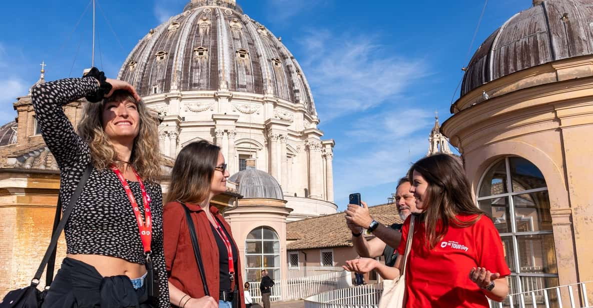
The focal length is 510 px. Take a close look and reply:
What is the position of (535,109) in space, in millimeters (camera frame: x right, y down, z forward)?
(3924, -728, 8383)

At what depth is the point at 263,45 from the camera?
62062mm

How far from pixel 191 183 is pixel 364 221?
3.81 feet

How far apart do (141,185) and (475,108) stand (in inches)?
301

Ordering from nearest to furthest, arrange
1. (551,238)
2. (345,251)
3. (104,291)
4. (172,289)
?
1. (104,291)
2. (172,289)
3. (551,238)
4. (345,251)

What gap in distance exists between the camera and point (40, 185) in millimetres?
9344

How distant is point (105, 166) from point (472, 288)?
195cm

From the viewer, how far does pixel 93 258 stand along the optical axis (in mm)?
2314

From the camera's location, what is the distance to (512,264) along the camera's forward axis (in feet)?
28.5

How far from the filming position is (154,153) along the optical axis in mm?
2891

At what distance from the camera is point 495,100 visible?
867 centimetres

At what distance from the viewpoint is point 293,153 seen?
181 feet

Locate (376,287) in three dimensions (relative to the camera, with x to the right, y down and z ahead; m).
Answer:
(1.66, 2.77, 10.55)

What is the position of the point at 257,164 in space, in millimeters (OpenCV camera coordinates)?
(-4007, 1104, 52344)

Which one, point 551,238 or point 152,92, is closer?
point 551,238

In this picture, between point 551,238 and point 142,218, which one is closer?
point 142,218

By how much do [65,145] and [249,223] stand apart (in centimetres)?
1697

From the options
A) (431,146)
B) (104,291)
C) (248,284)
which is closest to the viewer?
(104,291)

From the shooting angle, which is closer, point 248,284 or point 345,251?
point 248,284

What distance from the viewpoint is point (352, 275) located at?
25328 millimetres

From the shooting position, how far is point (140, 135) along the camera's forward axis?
2.89 m

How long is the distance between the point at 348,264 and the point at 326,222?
34365mm

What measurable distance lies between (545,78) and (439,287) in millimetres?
7693
